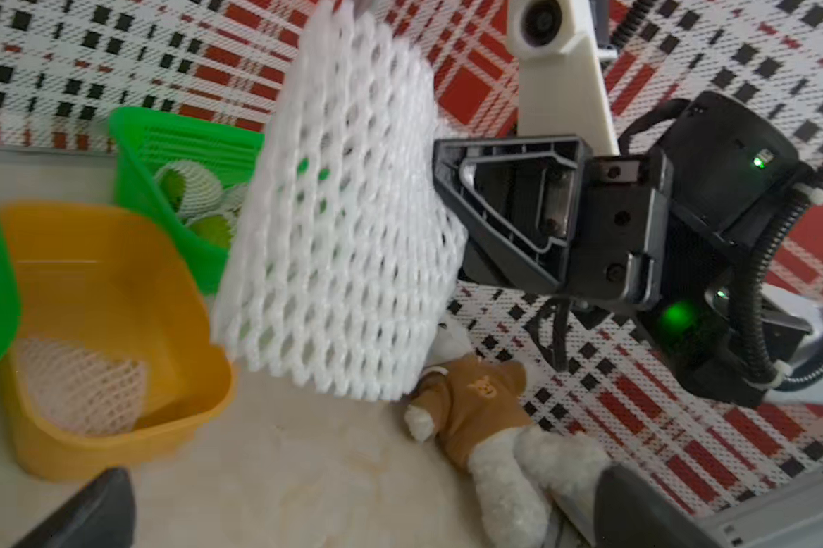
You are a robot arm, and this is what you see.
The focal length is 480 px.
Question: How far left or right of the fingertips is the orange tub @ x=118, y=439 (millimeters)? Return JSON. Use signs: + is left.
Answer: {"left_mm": 165}

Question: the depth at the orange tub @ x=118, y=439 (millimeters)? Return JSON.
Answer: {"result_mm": 321}

